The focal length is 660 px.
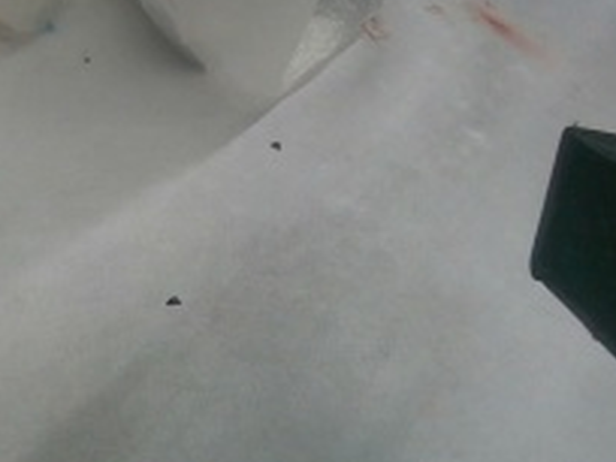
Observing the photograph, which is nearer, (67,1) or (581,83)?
(67,1)

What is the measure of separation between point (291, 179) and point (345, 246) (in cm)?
2.3

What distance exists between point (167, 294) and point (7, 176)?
5.1cm

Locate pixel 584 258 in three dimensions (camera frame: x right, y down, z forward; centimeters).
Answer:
(3.3, 0.3, 8.9)

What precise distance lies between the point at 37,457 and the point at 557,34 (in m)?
0.206

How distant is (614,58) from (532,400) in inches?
5.39

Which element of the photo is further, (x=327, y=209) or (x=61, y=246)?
(x=327, y=209)

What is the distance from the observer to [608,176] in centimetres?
8.4

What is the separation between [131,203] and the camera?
15.0cm

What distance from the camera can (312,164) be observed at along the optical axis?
170 millimetres

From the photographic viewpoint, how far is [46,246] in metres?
0.138

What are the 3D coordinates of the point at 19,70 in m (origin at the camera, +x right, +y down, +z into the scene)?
(-0.080, -0.044, 0.169)

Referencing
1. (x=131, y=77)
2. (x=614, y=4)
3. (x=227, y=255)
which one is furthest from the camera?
(x=614, y=4)

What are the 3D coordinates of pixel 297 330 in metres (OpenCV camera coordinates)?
(-0.003, 0.020, 0.139)

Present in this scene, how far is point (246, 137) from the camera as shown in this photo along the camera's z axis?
17.1cm

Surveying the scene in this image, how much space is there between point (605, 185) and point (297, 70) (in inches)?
4.75

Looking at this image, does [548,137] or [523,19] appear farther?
[523,19]

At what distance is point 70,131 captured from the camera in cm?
16.0

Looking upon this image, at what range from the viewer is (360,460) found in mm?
125

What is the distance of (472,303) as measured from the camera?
0.505 feet

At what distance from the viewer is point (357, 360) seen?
0.454ft

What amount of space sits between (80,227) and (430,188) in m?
0.088

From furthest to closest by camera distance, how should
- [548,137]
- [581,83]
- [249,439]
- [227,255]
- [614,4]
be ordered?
[614,4] → [581,83] → [548,137] → [227,255] → [249,439]
